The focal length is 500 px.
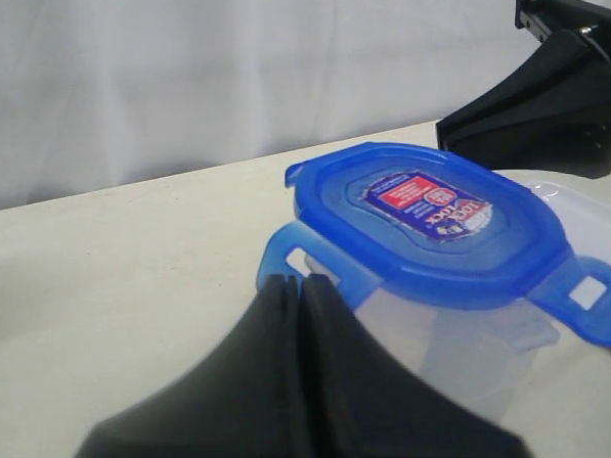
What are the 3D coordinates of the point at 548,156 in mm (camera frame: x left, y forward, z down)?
(-111, 232, -33)

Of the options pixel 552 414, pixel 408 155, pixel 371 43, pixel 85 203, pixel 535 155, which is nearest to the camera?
pixel 408 155

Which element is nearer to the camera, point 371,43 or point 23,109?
point 23,109

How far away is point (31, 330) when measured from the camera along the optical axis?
347 millimetres

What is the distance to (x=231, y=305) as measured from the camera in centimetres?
38.2

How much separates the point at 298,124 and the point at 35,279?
0.35 m

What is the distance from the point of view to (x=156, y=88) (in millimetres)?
500

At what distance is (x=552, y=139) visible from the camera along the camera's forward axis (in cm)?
22.5

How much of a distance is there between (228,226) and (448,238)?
0.34 metres

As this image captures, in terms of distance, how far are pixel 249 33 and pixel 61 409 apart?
0.39 metres

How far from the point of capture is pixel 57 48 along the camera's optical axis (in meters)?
0.43

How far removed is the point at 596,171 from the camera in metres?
0.23

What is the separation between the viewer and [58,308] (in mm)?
366

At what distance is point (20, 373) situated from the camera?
0.32 metres

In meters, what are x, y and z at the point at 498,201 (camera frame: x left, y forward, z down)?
(-0.068, 0.177, -0.010)

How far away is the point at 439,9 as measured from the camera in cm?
66.0

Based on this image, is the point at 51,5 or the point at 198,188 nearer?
the point at 51,5

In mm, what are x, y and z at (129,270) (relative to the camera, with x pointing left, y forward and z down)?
(141, 408, 33)

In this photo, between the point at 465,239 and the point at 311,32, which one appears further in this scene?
the point at 311,32

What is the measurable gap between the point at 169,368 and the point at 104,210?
0.697 ft

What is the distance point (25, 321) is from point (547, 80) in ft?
1.15

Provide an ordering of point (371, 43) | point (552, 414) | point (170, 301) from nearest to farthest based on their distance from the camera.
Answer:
point (552, 414)
point (170, 301)
point (371, 43)

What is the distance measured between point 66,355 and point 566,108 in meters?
0.32
